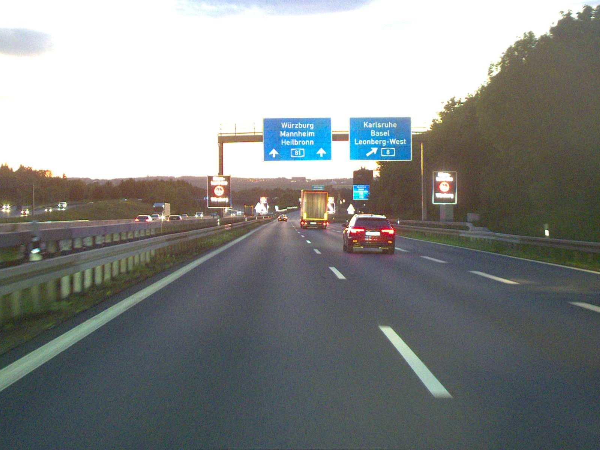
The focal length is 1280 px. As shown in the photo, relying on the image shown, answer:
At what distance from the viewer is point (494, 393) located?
1074 cm

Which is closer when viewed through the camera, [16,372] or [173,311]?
[16,372]

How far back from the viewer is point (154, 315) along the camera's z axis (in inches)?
702

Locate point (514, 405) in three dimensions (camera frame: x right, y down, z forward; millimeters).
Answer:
(1643, 1374, 9859)

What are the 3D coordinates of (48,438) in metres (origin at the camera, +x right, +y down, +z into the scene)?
(-1.64, 1.38, 8.35)

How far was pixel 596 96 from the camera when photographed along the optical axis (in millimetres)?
63096

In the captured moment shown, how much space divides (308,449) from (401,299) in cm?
1349

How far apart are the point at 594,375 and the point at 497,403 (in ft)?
6.92

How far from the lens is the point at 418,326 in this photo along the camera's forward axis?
16882 mm

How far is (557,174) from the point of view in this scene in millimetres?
76451

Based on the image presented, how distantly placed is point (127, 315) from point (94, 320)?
0.80 metres

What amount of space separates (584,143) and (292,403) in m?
62.1

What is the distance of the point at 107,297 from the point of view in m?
21.4

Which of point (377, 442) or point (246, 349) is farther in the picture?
point (246, 349)

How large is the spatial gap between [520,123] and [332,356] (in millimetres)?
59236

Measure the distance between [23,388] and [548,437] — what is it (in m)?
4.41

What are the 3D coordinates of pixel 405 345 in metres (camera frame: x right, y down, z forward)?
(1.17, 1.34, 14.32)

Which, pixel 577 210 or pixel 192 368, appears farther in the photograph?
pixel 577 210

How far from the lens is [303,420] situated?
9072mm

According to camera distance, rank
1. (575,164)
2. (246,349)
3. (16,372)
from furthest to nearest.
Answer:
1. (575,164)
2. (246,349)
3. (16,372)

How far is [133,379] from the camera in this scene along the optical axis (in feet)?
37.0

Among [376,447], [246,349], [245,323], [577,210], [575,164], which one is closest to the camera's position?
[376,447]

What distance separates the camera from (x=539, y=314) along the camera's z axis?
1889cm
